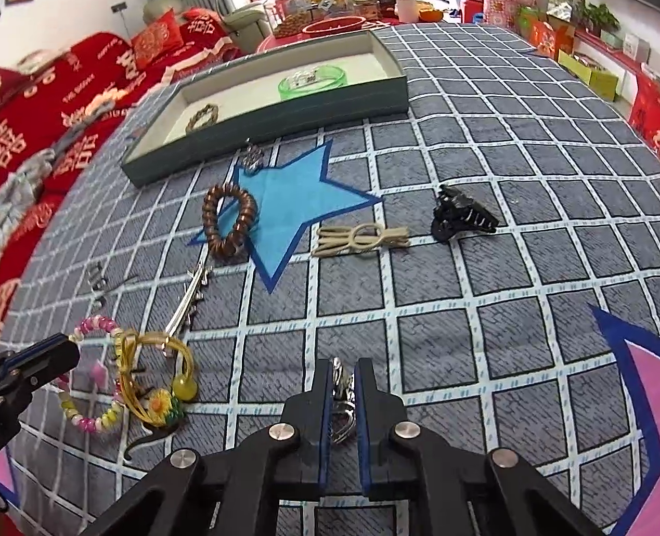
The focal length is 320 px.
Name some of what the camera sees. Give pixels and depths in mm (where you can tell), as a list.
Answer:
- counter (453,298): 148 mm
- brown coil tie (229,220)
- braided bracelet (203,115)
- silver hairpin (190,298): 180 mm
- beige clip (362,240): 177 mm
- small silver charm (253,158): 256 mm

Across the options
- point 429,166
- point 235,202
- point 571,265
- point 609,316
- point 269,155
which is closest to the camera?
point 609,316

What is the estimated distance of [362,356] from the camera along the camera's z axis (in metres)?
0.14

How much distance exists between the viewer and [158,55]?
1.59m

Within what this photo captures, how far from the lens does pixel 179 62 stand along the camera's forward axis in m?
1.38

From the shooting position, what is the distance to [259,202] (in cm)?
22.3

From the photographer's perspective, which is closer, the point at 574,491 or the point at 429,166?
the point at 574,491

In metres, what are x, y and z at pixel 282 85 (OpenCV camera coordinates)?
(-0.053, -0.202, 0.309)

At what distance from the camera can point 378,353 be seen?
5.56 inches

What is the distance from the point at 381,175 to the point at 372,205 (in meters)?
0.03

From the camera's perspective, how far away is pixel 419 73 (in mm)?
299

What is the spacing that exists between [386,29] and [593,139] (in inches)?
16.57

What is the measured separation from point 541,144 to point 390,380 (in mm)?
216

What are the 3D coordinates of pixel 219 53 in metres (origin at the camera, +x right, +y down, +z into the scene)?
(-0.759, -1.473, 1.729)

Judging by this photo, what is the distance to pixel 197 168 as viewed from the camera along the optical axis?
0.28 meters

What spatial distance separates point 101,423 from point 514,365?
223mm

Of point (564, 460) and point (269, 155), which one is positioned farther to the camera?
point (269, 155)

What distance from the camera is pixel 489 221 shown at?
0.16 meters
